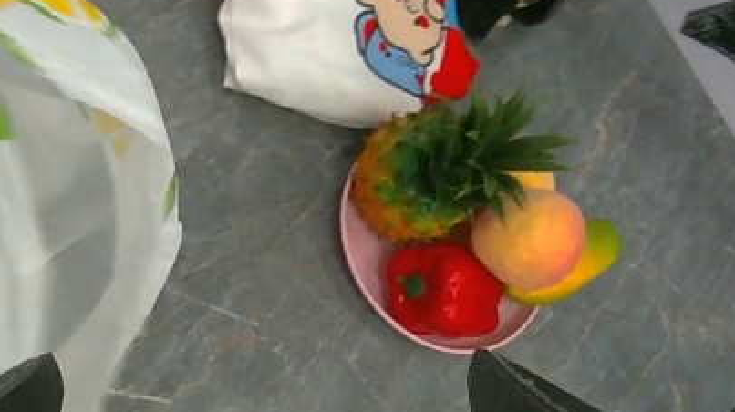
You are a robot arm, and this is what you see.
sideways move needed to align with the pink plate at (367, 252)? Report lengths in cm. Round it. Reply in plain English.
For the pink plate at (367, 252): 8 cm right.
How much further along its pointing direction must the tool tip go to reach the level of the peach at (529, 247)? Report lengths in cm. Round it. Reply in plain English.
Approximately 25 cm.
Give the lateral move that would center the gripper on the peach at (529, 247). Report lengths in cm. Round it. Reply in plain English.
Roughly 18 cm right for the peach at (529, 247).
From the fingertips, how far forward (along the gripper axis) is the pink plate at (367, 252)? Report lengths in cm. Round it. Reply in plain English.
Still 30 cm.
